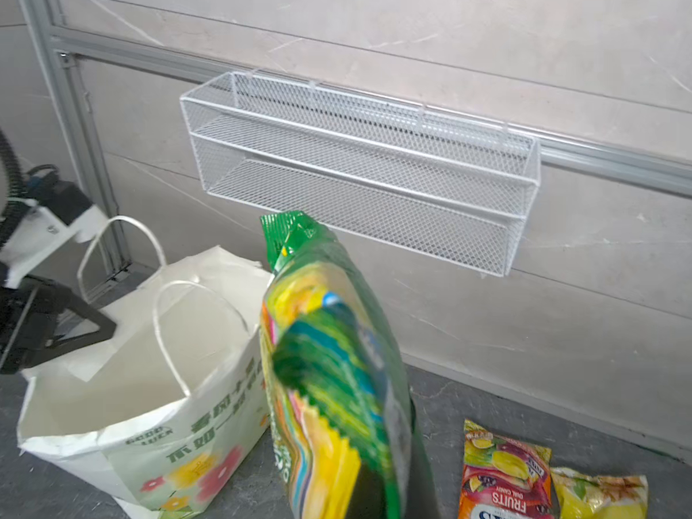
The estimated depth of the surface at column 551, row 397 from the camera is 64.4cm.
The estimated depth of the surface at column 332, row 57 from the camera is 50.9cm.
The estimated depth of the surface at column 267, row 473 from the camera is 56.9cm.
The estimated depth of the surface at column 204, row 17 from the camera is 56.2cm.
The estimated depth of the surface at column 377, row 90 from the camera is 50.6cm.
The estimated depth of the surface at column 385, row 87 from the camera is 49.9cm.
